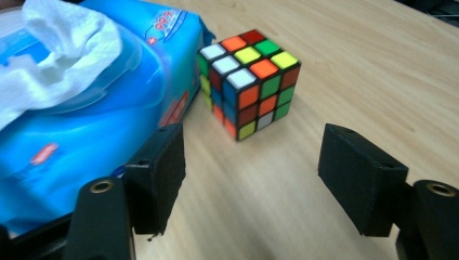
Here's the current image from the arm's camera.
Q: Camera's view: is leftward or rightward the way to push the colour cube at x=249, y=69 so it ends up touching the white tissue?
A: leftward
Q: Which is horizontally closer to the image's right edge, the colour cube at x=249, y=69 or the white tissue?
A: the colour cube
